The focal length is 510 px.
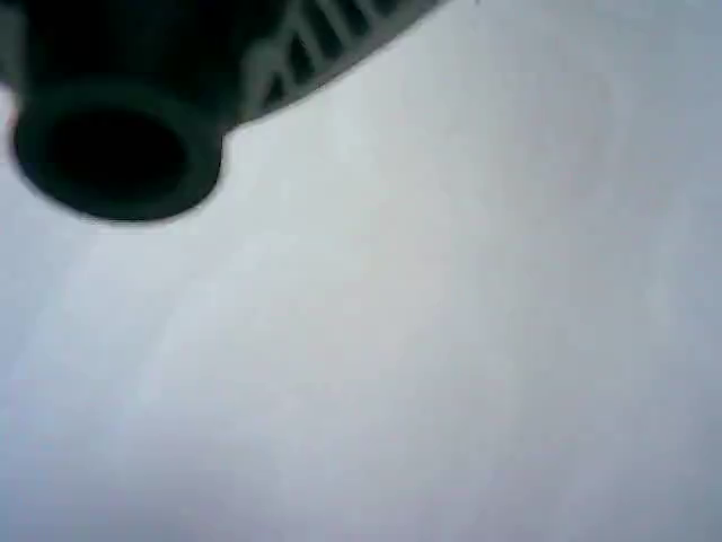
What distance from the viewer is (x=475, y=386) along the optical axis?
0.763 feet

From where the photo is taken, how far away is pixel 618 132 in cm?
19.1

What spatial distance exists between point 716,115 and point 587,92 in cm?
5.0

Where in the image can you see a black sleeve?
(119, 153)

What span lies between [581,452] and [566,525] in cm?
4.7

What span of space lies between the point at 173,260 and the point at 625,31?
0.19m

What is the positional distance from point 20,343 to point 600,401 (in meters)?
0.26

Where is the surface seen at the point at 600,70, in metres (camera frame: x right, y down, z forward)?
(0.088, -0.069, 0.184)

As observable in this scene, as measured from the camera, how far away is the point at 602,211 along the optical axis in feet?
0.66

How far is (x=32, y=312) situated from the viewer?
0.731 ft

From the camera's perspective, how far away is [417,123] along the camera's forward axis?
0.19m

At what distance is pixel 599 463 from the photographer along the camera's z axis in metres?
0.25

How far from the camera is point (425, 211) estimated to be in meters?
0.20

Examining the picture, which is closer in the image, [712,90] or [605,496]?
[712,90]

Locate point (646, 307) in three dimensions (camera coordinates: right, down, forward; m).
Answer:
(0.123, 0.019, 0.217)

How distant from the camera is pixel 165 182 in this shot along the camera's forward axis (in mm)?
65
